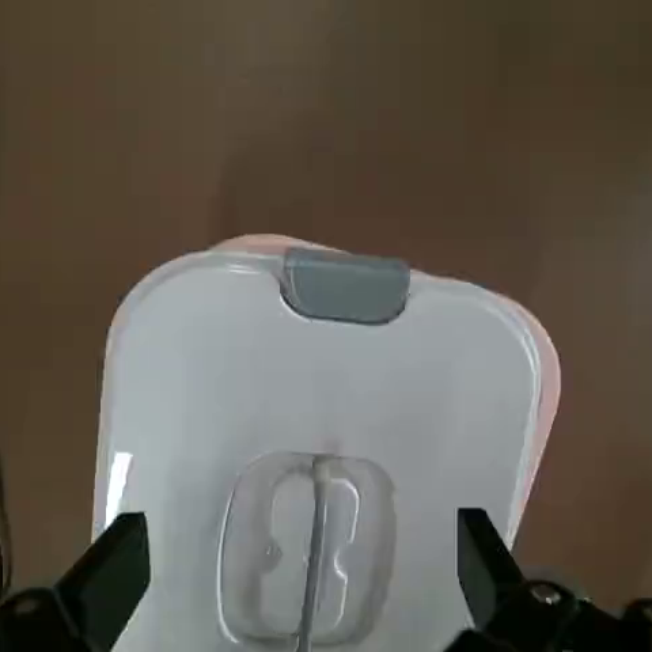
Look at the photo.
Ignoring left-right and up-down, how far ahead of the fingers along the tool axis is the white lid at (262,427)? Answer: 0.130 metres.
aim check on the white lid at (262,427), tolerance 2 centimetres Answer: No.
